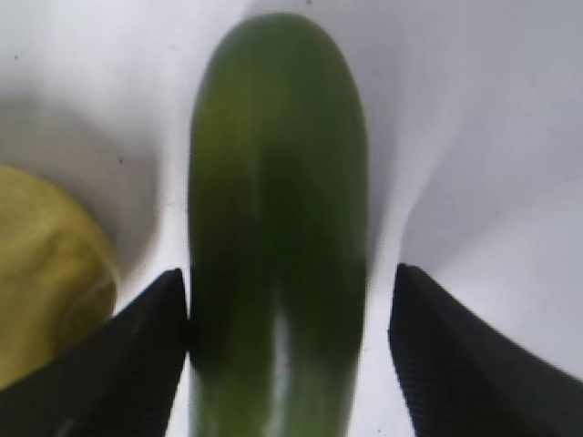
### From where this photo was taken, how far away is the cucumber at column 278, row 182?
3.6 in

### dist the spot at pixel column 546, row 197 to the cucumber at column 278, row 182?
2.9 in

### How far from the camera would you say the spot at pixel column 129, row 206 is?
5.2 in

### Work out how far the spot at pixel column 546, row 197 is from the camera's viewpoint.
4.6 in

### What distance separates the spot at pixel column 40, row 69 from the camera?
4.8 in

### What's the range from the camera to the spot at pixel column 141, row 153?
5.0 in

